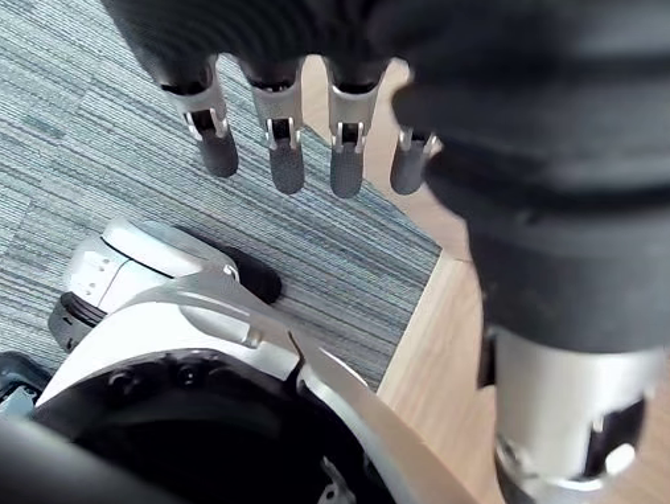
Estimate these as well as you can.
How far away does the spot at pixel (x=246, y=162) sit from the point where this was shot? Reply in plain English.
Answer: The distance from the camera to the spot at pixel (x=246, y=162) is 60.8 centimeters.
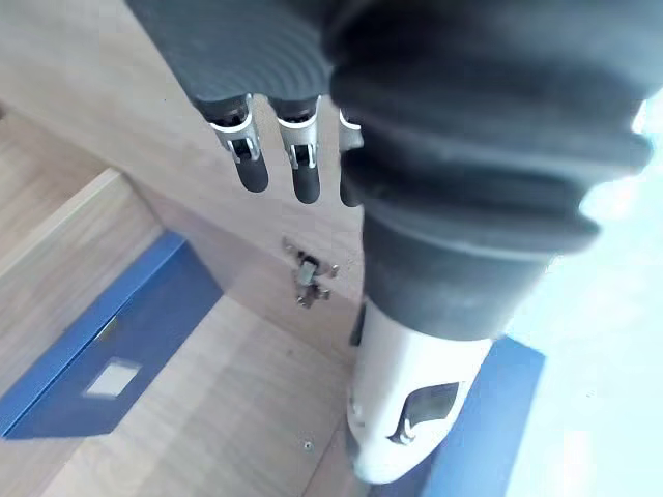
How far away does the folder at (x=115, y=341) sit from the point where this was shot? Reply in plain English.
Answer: The distance from the camera to the folder at (x=115, y=341) is 42.3 centimeters.
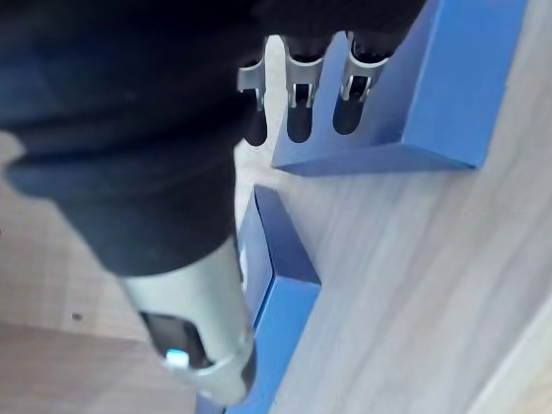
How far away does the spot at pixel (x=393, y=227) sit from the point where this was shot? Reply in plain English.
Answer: The distance from the camera to the spot at pixel (x=393, y=227) is 17.0 centimeters.
